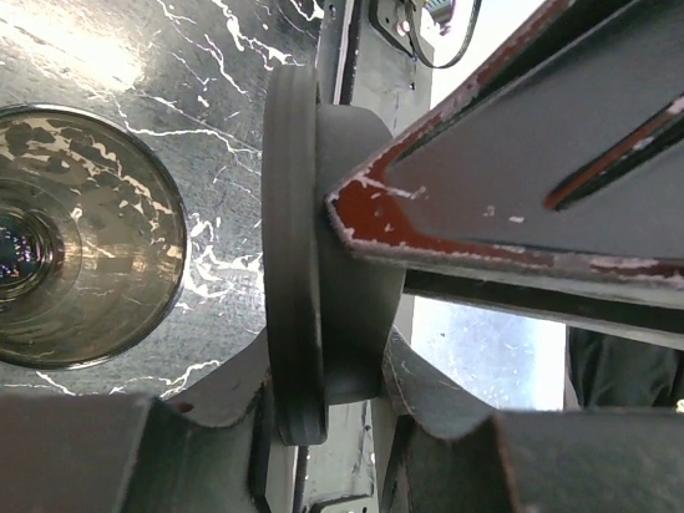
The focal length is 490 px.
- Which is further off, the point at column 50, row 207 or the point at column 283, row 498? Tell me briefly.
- The farther one is the point at column 50, row 207.
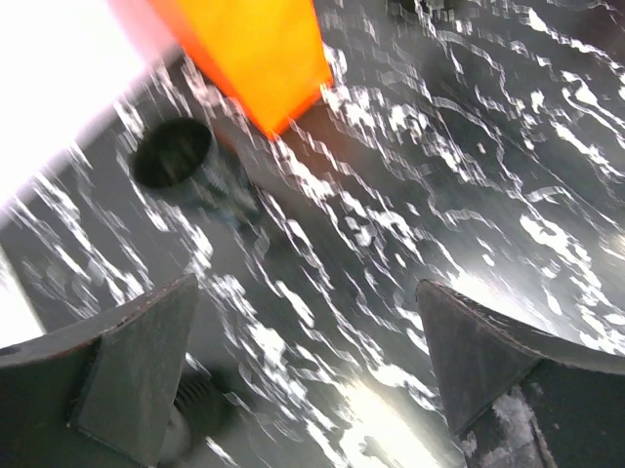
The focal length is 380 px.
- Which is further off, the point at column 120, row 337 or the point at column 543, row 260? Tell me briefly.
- The farther one is the point at column 543, row 260.
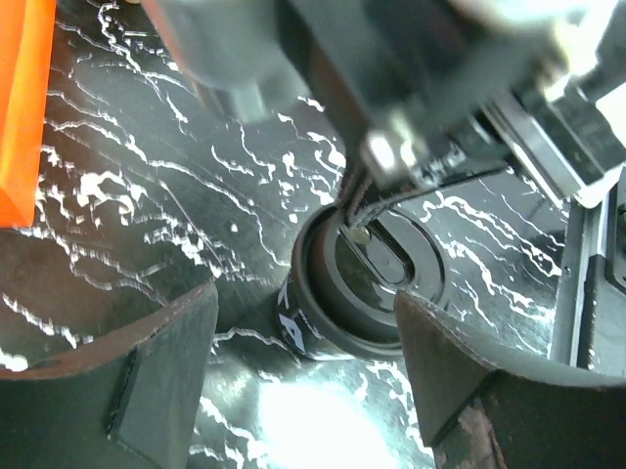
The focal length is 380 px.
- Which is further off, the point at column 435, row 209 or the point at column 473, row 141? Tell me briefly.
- The farther one is the point at column 435, row 209.
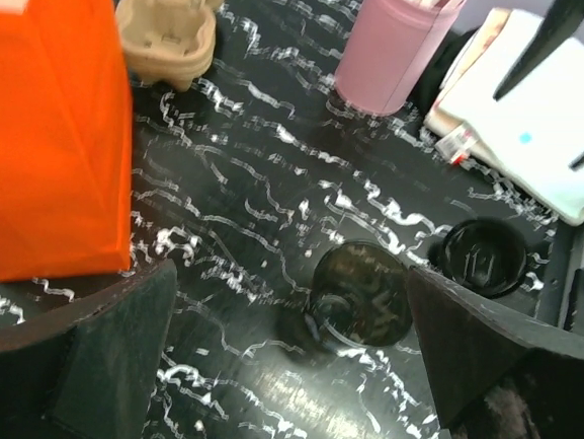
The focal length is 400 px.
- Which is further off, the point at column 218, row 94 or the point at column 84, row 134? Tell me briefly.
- The farther one is the point at column 218, row 94.
